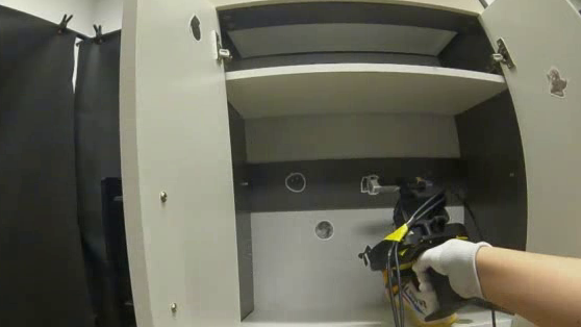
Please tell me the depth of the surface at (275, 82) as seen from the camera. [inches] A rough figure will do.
Approx. 20 inches.
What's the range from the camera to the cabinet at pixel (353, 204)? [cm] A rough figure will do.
Approx. 68 centimetres.
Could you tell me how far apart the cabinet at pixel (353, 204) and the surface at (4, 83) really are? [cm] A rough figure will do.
Approx. 96 centimetres.
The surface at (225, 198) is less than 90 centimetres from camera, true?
Yes.
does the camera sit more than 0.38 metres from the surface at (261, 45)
Yes.
